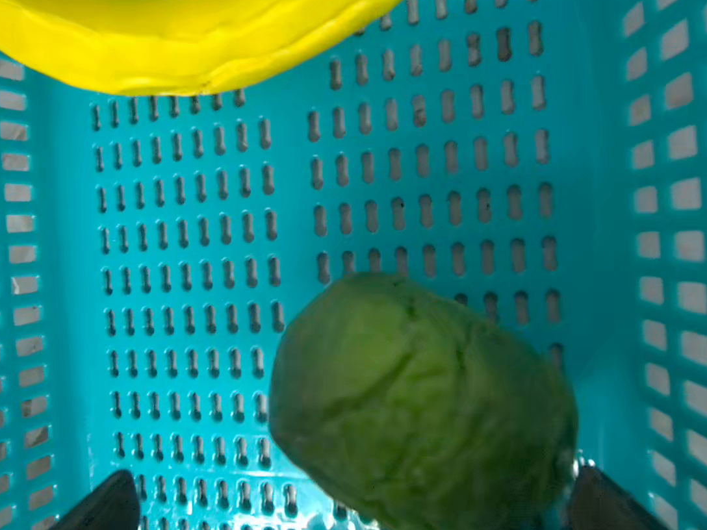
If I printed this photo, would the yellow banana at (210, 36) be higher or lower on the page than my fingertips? Higher.
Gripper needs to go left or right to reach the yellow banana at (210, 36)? Left.
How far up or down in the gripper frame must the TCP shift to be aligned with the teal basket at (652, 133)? Up by 6.1 cm.
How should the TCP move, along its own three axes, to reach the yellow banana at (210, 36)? Left by 4.2 cm, then up by 8.0 cm, then forward by 8.1 cm.
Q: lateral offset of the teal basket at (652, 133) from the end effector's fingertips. Right by 7.5 cm.
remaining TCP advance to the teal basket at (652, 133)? 4.5 cm.
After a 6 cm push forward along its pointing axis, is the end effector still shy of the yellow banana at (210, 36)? Yep.
